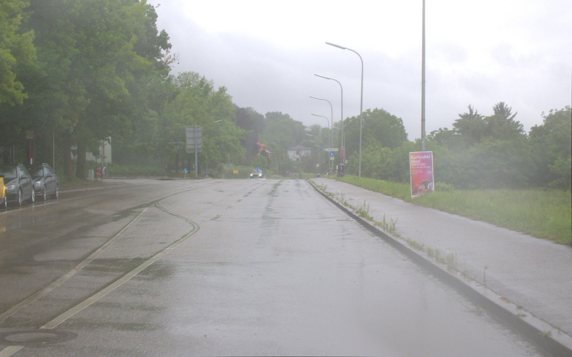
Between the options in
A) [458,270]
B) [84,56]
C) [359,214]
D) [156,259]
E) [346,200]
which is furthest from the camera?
[84,56]

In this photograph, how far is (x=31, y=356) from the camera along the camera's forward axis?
7.91 m

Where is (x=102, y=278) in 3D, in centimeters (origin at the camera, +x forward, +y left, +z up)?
(1315, 235, -132)

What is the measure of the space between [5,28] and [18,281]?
89.8 feet

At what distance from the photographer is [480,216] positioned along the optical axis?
77.3ft

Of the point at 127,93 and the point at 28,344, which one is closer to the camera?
the point at 28,344

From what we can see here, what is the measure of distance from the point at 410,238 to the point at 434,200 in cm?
1284

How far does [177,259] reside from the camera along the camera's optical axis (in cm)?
1541

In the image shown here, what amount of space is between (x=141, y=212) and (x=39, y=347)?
796 inches

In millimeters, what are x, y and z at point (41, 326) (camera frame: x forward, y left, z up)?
(9446, 2247, -1397)

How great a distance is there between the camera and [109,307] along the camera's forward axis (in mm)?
10505

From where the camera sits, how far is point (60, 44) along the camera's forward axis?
45.6m

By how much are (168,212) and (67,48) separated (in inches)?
772

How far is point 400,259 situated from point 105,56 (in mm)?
35022

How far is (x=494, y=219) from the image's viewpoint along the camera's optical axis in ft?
72.9

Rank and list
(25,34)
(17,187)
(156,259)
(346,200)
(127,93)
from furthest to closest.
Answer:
(127,93) → (25,34) → (346,200) → (17,187) → (156,259)

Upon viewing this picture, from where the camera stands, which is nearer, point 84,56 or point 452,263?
point 452,263

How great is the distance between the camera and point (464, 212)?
25.5 m

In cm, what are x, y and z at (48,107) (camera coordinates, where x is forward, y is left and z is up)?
(4328, 998, 284)

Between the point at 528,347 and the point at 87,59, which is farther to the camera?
the point at 87,59

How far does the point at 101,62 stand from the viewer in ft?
160

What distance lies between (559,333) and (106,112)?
43671 millimetres

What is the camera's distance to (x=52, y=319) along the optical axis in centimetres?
1006
